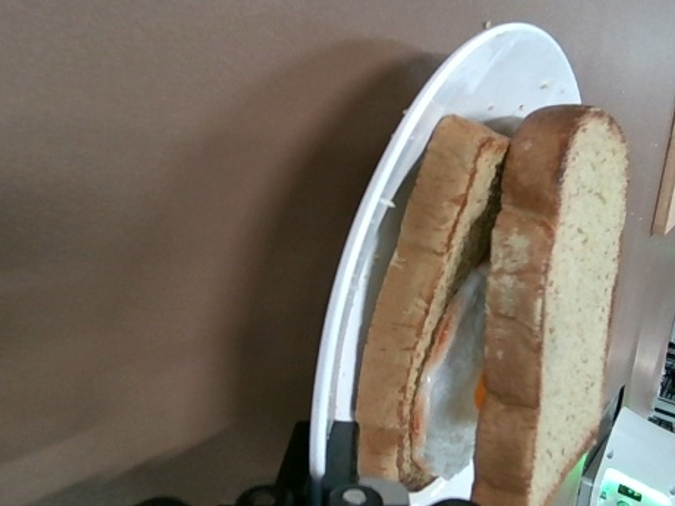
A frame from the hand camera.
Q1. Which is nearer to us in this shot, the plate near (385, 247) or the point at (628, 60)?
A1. The plate near (385, 247)

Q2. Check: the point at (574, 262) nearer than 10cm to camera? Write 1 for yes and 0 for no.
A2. 0

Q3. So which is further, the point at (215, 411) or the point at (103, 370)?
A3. The point at (215, 411)

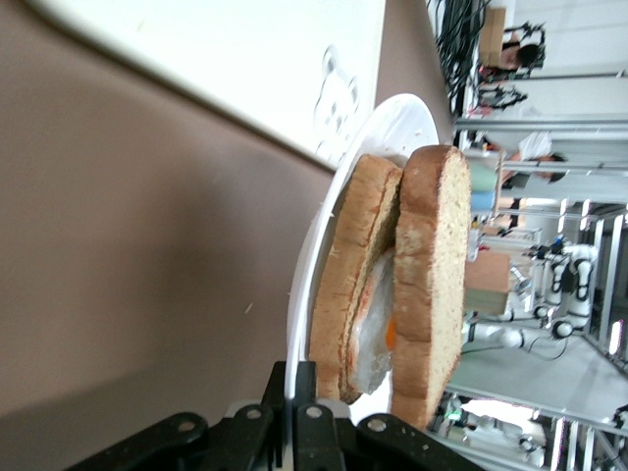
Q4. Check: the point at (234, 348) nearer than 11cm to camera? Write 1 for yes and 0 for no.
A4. 0

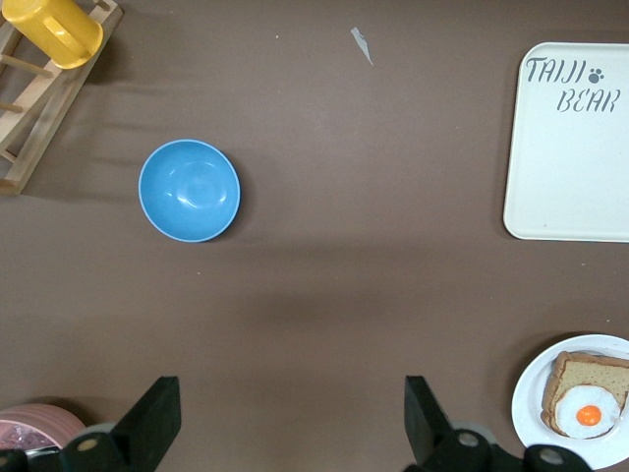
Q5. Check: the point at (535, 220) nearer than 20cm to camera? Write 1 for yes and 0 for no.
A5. 0

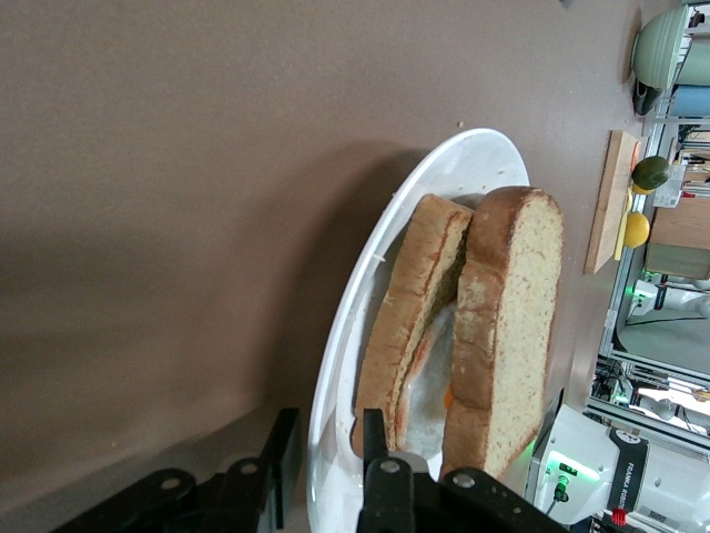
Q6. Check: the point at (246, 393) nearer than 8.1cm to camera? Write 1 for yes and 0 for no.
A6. 0

